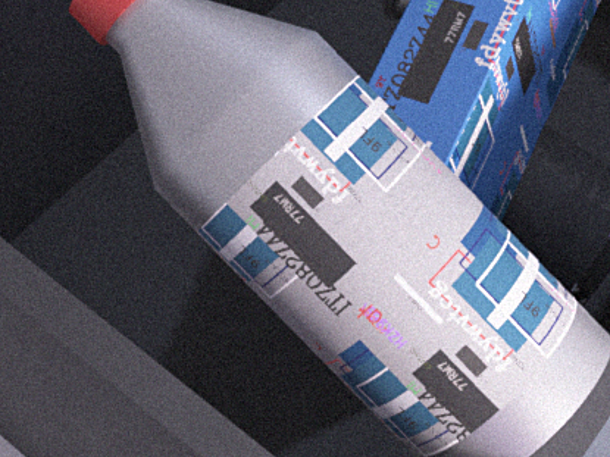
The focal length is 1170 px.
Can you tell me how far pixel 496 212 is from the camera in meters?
0.47

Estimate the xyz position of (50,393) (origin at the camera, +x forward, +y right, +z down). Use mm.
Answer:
(378, -81, 53)

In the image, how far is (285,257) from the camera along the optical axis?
32.1 cm

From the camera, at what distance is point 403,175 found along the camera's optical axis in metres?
0.32

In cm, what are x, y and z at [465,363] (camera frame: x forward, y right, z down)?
(31.8, 4.3, 3.7)

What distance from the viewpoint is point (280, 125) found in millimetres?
314

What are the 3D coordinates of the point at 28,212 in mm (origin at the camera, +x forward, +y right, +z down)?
(526, -124, -7)

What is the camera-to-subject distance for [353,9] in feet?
2.02

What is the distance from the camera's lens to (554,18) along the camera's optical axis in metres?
0.45

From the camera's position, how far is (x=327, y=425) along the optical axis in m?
0.50

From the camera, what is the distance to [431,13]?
1.363ft

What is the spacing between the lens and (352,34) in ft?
1.99
